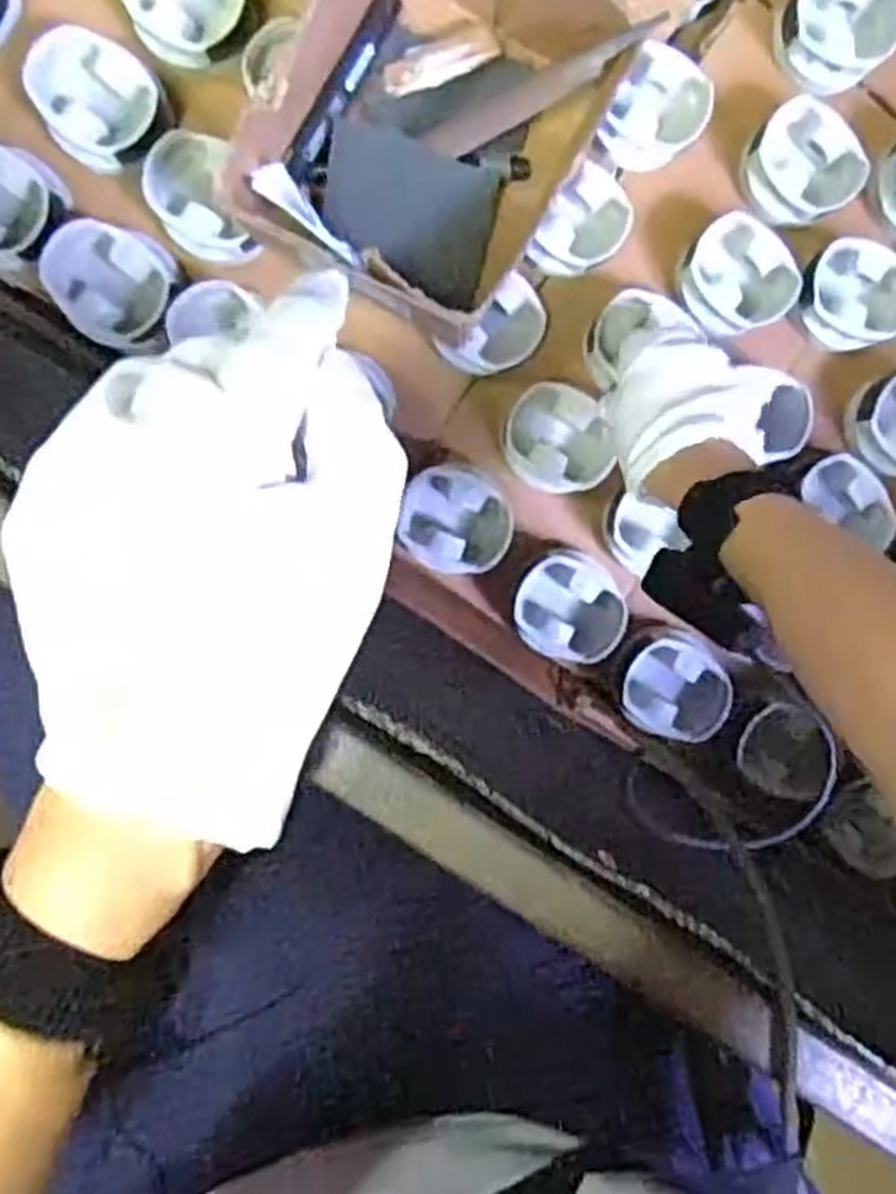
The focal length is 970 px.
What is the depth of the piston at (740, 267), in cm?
68.0
